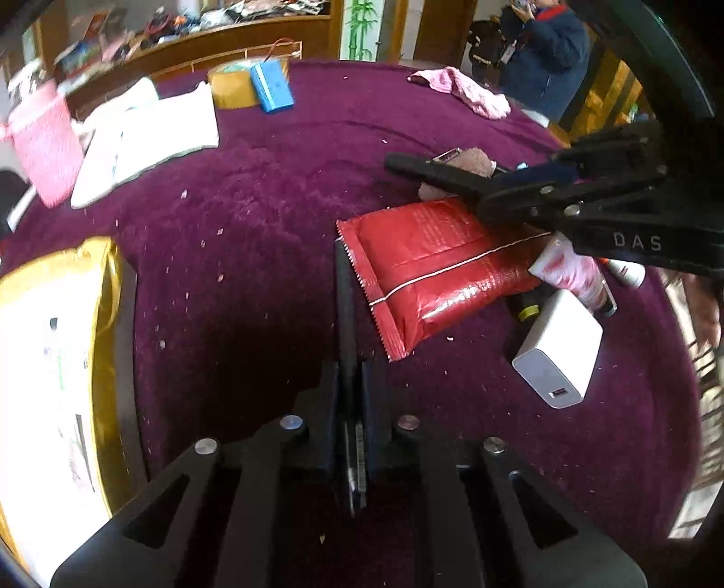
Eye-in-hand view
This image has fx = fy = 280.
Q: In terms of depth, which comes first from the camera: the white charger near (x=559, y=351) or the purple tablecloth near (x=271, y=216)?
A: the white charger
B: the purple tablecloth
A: A
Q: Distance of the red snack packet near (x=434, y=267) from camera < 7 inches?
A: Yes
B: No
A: A
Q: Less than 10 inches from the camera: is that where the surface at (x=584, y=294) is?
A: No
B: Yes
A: B
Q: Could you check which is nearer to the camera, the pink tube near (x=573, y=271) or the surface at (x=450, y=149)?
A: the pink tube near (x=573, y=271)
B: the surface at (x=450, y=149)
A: A
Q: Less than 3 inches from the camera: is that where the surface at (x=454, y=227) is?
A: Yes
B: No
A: B
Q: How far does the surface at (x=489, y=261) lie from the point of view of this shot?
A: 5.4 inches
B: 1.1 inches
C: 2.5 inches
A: A
